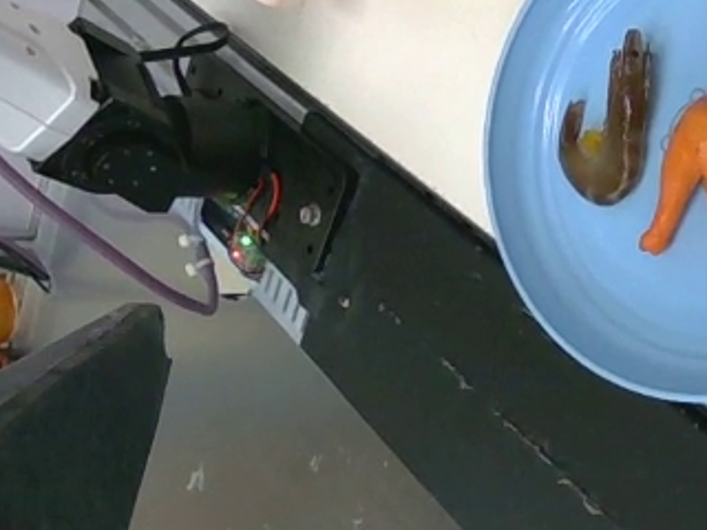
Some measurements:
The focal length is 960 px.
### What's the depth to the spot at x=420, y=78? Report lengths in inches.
19.9 in.

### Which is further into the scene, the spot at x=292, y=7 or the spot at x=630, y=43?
The spot at x=292, y=7.

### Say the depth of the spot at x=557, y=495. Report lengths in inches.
17.3 in.

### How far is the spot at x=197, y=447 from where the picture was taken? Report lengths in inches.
27.7 in.

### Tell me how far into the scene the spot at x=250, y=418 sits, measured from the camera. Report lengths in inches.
25.5 in.

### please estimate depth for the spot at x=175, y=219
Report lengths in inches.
26.6 in.

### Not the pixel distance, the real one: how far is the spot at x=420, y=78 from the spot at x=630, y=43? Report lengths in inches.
5.8 in.

